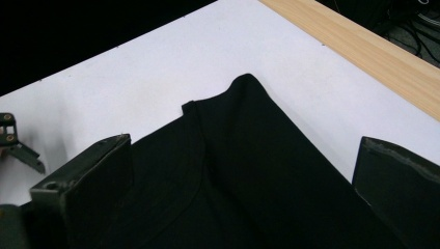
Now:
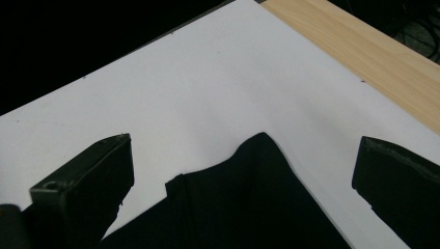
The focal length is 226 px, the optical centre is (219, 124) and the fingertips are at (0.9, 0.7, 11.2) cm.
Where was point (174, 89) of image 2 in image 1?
[186, 52]
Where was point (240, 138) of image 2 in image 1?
[231, 77]
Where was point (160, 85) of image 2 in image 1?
[176, 50]
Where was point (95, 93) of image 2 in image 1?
[127, 57]
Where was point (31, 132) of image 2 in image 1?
[80, 82]
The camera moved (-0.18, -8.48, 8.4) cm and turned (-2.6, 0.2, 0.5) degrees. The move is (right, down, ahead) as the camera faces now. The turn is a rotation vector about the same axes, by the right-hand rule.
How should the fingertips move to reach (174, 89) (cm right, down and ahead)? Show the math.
Same point in image 1: (186, 52)
Lens distortion: small
Corrected for the turn = (186, 52) rotated by (2.6, -0.2, -0.5) degrees = (184, 41)
Parallax in y = 41 - 89 = -48 px
Pixels from centre = 41 - 124 = -83 px
Depth = (focal length * move down - pixels from centre * move ahead) / parallax = (226 * (-8.48) - (-83) * 8.4) / (-48) = (-1916.48 - (-697.2)) / (-48) = -1219.28 / (-48) = 25.4 cm
Right of the camera = (x - centre x) * depth / focal length = (174 - 219) * 25.4 / 226 = -5.1 cm
Down from the camera = (y - centre y) * depth / focal length = (89 - 124) * 25.4 / 226 = -3.9 cm
From the fingertips = (right, down, depth) - fingertips = (-5.1, -3.9, 25.4) - (0.9, 0.7, 11.2) = (-6.0, -4.6, 14.2) cm
Between the fingers? no
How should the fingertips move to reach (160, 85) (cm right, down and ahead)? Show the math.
Same point in image 1: (176, 50)
Lens distortion: small
Corrected for the turn = (176, 50) rotated by (2.6, -0.2, -0.5) degrees = (174, 39)
Parallax in y = 39 - 85 = -46 px
Pixels from centre = 39 - 124 = -85 px
Depth = (focal length * move down - pixels from centre * move ahead) / parallax = (226 * (-8.48) - (-85) * 8.4) / (-46) = (-1916.48 - (-714)) / (-46) = -1202.48 / (-46) = 26.1 cm
Right of the camera = (x - centre x) * depth / focal length = (160 - 219) * 26.1 / 226 = -6.8 cm
Down from the camera = (y - centre y) * depth / focal length = (85 - 124) * 26.1 / 226 = -4.5 cm
From the fingertips = (right, down, depth) - fingertips = (-6.8, -4.5, 26.1) - (0.9, 0.7, 11.2) = (-7.7, -5.2, 14.9) cm
Between the fingers? no
